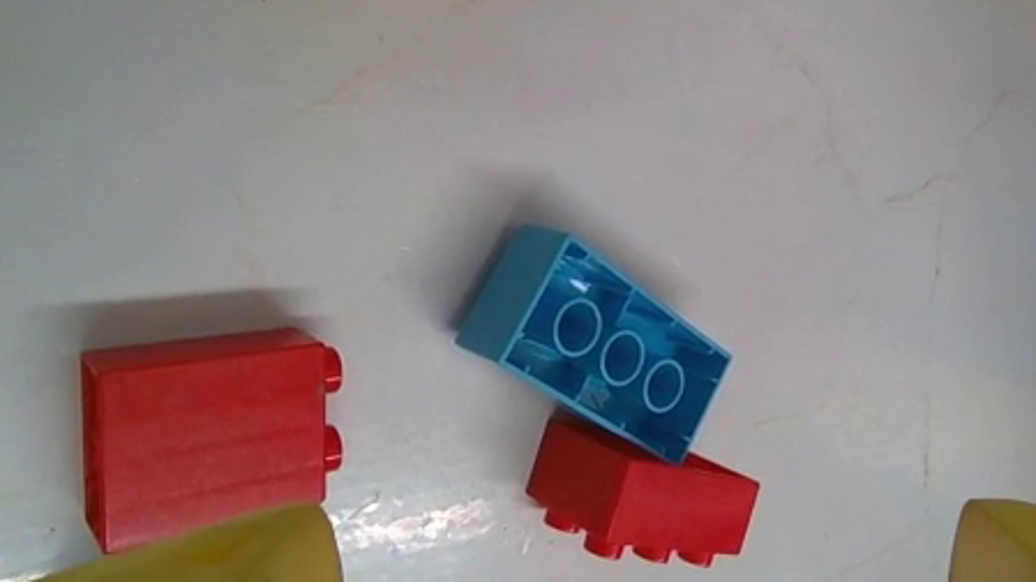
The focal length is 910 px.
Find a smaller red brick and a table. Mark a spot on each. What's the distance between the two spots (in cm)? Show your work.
Smaller red brick: at (642, 490), depth ≈ 20.6 cm
Table: at (905, 190), depth ≈ 31.5 cm
Gap in the image plane ≈ 11.7 cm
Depth gap = 31.5 - 20.6 = 10.9 cm
Total distance = √(gap in the image plane² + depth gap²) = √(11.7² + 10.9²) = 16.0 cm
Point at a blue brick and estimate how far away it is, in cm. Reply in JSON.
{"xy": [594, 340], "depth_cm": 20.3}
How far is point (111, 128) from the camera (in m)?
0.16
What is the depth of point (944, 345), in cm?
34.3
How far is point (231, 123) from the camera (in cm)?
17.0
